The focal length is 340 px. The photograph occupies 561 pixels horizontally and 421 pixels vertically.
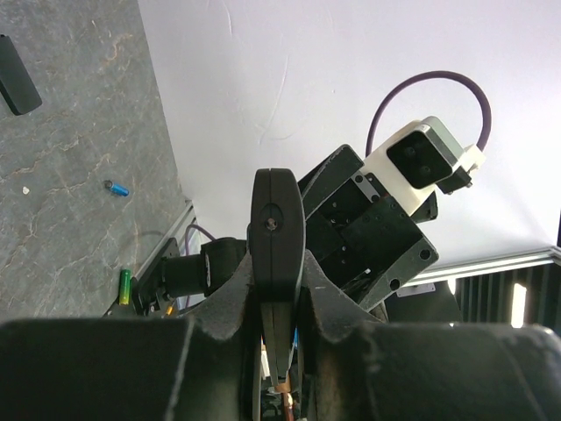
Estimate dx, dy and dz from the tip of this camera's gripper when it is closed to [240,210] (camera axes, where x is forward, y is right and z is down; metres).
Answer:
(0.681, -0.107, -0.020)

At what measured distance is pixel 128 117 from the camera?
519mm

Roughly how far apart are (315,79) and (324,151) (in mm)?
160

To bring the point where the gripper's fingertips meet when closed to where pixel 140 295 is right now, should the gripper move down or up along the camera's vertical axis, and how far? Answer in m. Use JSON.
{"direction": "down", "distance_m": 0.089}

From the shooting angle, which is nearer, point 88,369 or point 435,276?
point 88,369

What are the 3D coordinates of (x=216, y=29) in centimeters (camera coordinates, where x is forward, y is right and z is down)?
(70.0, -14.2, -37.3)

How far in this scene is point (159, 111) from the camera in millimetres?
686

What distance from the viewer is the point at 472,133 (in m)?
0.815

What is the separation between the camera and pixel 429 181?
26.3cm

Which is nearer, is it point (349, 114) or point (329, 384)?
point (329, 384)

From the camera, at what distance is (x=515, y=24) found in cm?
73.7

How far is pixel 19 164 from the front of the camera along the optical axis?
0.277 m

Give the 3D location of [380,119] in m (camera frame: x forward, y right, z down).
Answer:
(0.789, 0.218, -0.211)

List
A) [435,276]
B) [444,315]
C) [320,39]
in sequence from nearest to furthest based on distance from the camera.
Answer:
[320,39], [435,276], [444,315]

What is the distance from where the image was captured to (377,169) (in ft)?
0.919

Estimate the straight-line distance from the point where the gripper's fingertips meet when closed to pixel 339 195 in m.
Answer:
0.137

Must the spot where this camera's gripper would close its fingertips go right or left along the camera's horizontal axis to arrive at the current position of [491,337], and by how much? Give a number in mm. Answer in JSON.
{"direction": "right", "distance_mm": 22}

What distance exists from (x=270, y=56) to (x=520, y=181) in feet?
2.245

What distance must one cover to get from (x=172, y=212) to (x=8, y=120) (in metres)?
0.399

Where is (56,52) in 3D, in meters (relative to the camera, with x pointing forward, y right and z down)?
(0.353, -0.238, -0.165)

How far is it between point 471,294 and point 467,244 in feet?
5.250

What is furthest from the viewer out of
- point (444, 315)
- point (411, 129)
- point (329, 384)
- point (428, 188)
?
point (444, 315)

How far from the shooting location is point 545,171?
2.786ft

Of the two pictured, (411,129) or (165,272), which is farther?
(165,272)

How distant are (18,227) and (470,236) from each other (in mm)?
939

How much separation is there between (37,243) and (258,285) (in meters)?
0.283

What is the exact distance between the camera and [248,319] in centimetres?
7.8
